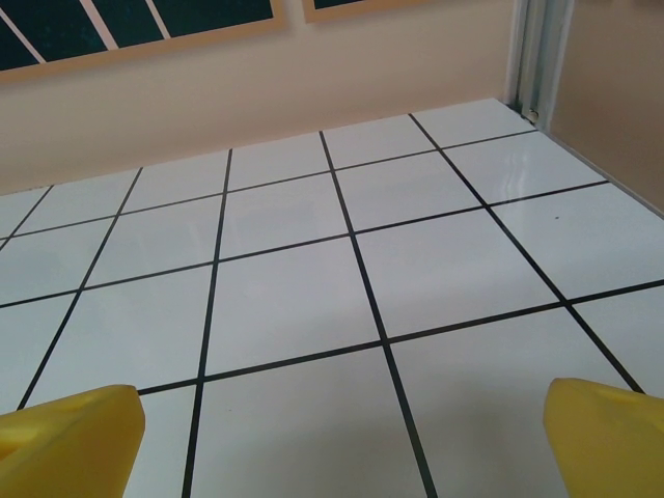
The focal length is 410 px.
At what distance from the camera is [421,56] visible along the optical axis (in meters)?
0.444

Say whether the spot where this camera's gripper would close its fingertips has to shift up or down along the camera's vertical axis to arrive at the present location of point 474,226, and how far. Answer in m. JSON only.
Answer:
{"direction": "up", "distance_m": 0.053}

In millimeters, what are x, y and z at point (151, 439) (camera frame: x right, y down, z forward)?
(-86, 89, 194)

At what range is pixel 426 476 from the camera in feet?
0.537

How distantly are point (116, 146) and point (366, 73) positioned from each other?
292mm

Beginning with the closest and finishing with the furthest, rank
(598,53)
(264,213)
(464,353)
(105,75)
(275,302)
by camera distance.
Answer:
(464,353) < (275,302) < (264,213) < (598,53) < (105,75)

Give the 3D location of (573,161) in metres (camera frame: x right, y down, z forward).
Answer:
(0.195, -0.074, 0.328)

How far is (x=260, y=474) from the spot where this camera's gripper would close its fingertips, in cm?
10.6

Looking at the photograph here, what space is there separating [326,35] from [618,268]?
0.346 m

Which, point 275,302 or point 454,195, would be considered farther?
point 454,195

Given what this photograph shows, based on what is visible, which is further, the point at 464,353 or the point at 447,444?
the point at 464,353

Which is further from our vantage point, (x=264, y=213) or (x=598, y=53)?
(x=598, y=53)

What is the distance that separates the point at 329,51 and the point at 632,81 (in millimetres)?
277

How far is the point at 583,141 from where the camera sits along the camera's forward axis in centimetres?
39.3

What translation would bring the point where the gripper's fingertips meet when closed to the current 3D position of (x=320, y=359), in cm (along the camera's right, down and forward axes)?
(-0.8, 2.2, 12.3)

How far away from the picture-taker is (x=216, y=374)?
21.8cm

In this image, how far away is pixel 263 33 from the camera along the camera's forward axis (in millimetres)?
415

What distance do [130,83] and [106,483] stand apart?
1.450ft

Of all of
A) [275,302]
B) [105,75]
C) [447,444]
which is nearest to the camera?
[447,444]

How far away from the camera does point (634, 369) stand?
0.185 meters

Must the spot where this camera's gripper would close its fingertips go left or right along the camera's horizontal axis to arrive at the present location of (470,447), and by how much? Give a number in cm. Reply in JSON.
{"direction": "right", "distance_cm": 5.6}

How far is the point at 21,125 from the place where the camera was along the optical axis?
0.436m

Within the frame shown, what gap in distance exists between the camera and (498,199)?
30.2cm

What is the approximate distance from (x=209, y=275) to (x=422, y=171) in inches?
7.70

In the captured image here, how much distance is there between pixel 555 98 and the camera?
428 mm

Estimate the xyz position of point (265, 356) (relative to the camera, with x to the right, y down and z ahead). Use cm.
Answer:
(-3.6, 5.6, 22.3)

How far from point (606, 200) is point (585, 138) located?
139 mm
